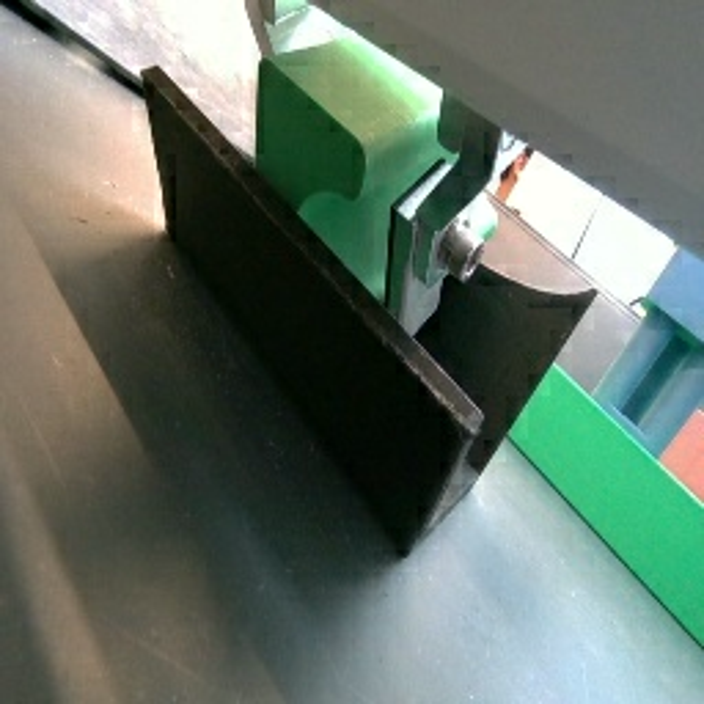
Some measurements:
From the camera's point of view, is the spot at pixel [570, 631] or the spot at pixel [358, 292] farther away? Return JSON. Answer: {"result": "spot at pixel [570, 631]"}
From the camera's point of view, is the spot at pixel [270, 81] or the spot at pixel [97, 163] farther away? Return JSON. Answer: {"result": "spot at pixel [97, 163]"}
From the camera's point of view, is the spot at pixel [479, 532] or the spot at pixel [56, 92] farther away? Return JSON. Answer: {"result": "spot at pixel [56, 92]"}
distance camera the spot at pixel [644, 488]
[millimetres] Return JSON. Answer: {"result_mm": 265}
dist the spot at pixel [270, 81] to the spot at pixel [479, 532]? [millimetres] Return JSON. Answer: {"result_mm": 131}
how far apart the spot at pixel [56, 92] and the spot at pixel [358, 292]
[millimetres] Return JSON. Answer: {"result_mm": 185}
